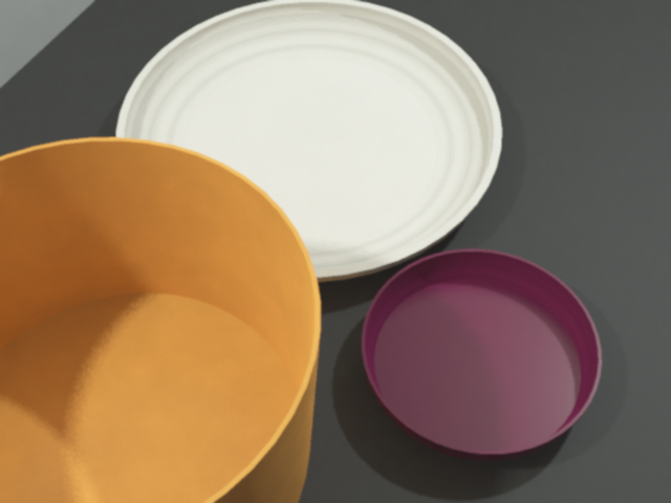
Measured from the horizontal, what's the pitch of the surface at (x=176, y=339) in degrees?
0 degrees.
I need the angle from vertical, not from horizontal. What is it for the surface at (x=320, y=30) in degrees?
67 degrees.
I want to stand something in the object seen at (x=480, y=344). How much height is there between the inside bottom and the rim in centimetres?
1.9cm.
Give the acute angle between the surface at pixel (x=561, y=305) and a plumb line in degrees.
20 degrees.
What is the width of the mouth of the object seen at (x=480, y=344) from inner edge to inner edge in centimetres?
12.4cm.
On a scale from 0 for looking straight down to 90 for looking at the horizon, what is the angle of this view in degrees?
37 degrees.
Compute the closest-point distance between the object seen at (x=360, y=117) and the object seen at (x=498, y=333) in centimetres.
0.5cm.
